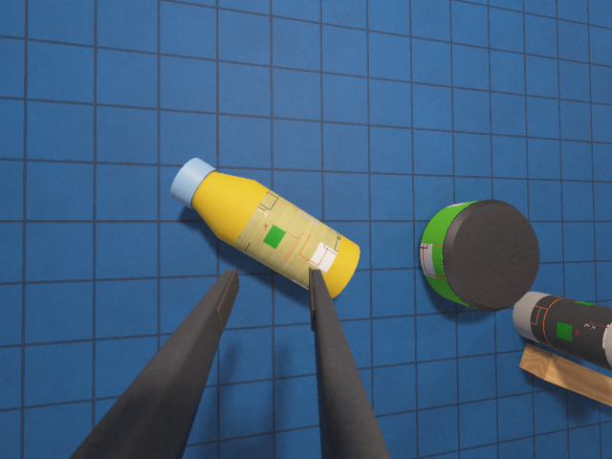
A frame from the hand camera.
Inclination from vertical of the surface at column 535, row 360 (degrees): 0 deg
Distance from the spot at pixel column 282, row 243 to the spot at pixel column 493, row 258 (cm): 15.7 centimetres
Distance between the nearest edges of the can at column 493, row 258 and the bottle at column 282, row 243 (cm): 6.4 centimetres
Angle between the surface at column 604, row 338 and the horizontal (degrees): 89 deg
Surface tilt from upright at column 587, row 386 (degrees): 90 deg
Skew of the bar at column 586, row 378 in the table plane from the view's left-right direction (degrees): 23 deg
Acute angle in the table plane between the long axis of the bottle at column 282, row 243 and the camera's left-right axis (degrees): 31 deg
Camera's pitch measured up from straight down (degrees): 10 deg
